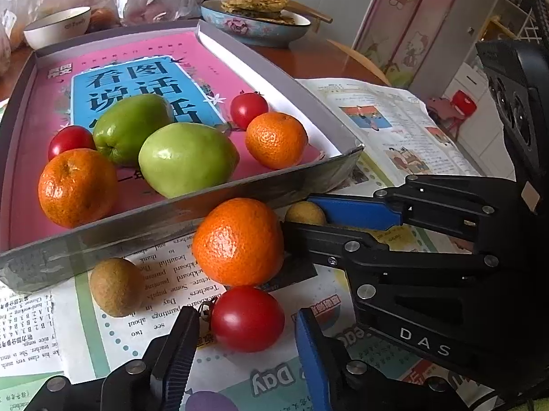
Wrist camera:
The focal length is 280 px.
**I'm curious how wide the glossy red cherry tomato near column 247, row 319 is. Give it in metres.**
About 0.033 metres, judging by the image.

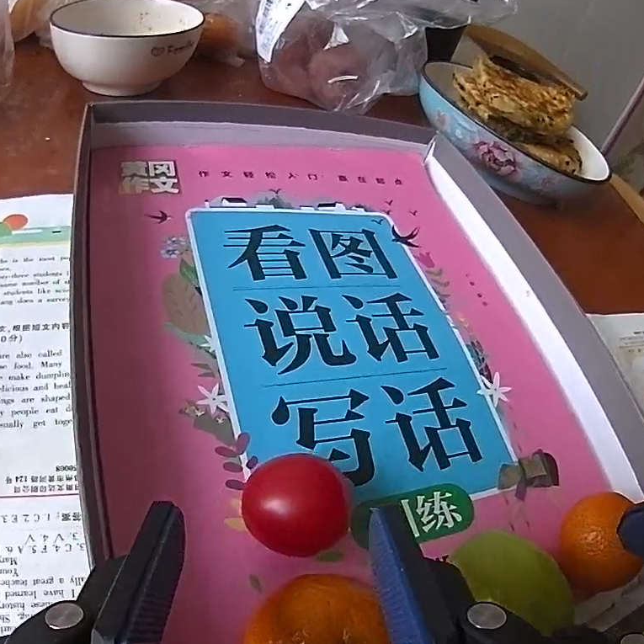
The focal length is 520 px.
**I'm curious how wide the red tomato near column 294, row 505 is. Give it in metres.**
About 0.033 metres, judging by the image.

